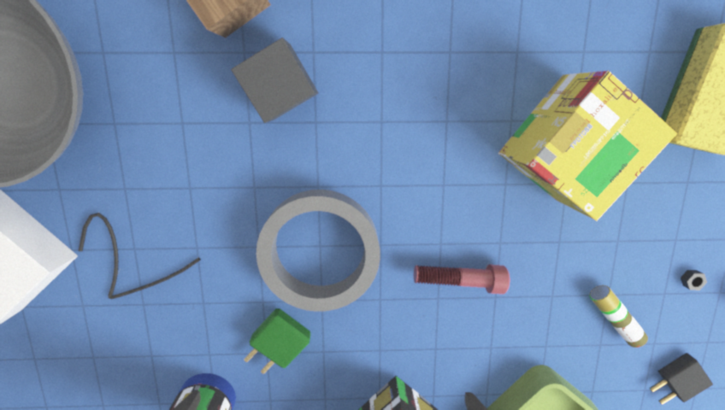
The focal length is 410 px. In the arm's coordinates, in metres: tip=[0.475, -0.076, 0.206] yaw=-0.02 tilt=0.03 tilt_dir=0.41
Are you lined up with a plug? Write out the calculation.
Plug: pixel (279, 339)
Spot straight below the gripper: (341, 228)
Gap right in the image ≈ -0.054 m
Gap up in the image ≈ -0.095 m
Image right, in the arm's axes = (cos(yaw), sin(yaw)) = (cos(-0.02), sin(-0.02)) = (1.000, -0.020)
Image up, in the arm's axes = (-sin(yaw), cos(yaw)) = (0.020, 1.000)
Move = gap right × image right + gap up × image up = -0.054 × (1.000, -0.020) + (-0.095) × (0.020, 1.000) = (-0.056, -0.094) m
Target = tip + move = (0.475, -0.076) + (-0.056, -0.094) = (0.419, -0.170) m
Length of the move = √((-0.056)² + (-0.094)²) = 0.109 m
Lined up (within 0.02 m)? 0.109 ≥ 0.02, so no
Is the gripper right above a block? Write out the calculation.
Block: pixel (274, 80)
Spot straight below the gripper: (341, 228)
Gap right in the image ≈ -0.043 m
Gap up in the image ≈ 0.119 m
Image right, in the arm's axes = (cos(yaw), sin(yaw)) = (cos(-0.02), sin(-0.02)) = (1.000, -0.020)
Image up, in the arm's axes = (-sin(yaw), cos(yaw)) = (0.020, 1.000)
Move = gap right × image right + gap up × image up = -0.043 × (1.000, -0.020) + 0.119 × (0.020, 1.000) = (-0.041, 0.120) m
Target = tip + move = (0.475, -0.076) + (-0.041, 0.120) = (0.434, 0.044) m
Length of the move = √((-0.041)² + 0.120²) = 0.127 m
Lined up (within 0.02 m)? 0.127 ≥ 0.02, so no
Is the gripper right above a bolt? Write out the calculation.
Bolt: pixel (465, 277)
Spot straight below the gripper: (341, 228)
Gap right in the image ≈ 0.105 m
Gap up in the image ≈ -0.037 m
Image right, in the arm's axes = (cos(yaw), sin(yaw)) = (cos(-0.02), sin(-0.02)) = (1.000, -0.020)
Image up, in the arm's axes = (-sin(yaw), cos(yaw)) = (0.020, 1.000)
Move = gap right × image right + gap up × image up = 0.105 × (1.000, -0.020) + (-0.037) × (0.020, 1.000) = (0.104, -0.039) m
Target = tip + move = (0.475, -0.076) + (0.104, -0.039) = (0.579, -0.115) m
Length of the move = √(0.104² + (-0.039)²) = 0.111 m
Lined up (within 0.02 m)? 0.111 ≥ 0.02, so no
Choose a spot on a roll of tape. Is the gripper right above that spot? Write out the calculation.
Roll of tape: pixel (304, 290)
Spot straight below the gripper: (341, 228)
Gap right in the image ≈ -0.031 m
Gap up in the image ≈ -0.051 m
Image right, in the arm's axes = (cos(yaw), sin(yaw)) = (cos(-0.02), sin(-0.02)) = (1.000, -0.020)
Image up, in the arm's axes = (-sin(yaw), cos(yaw)) = (0.020, 1.000)
Move = gap right × image right + gap up × image up = -0.031 × (1.000, -0.020) + (-0.051) × (0.020, 1.000) = (-0.032, -0.050) m
Target = tip + move = (0.475, -0.076) + (-0.032, -0.050) = (0.443, -0.126) m
Length of the move = √((-0.032)² + (-0.050)²) = 0.059 m
Lined up (within 0.02 m)? 0.059 ≥ 0.02, so no
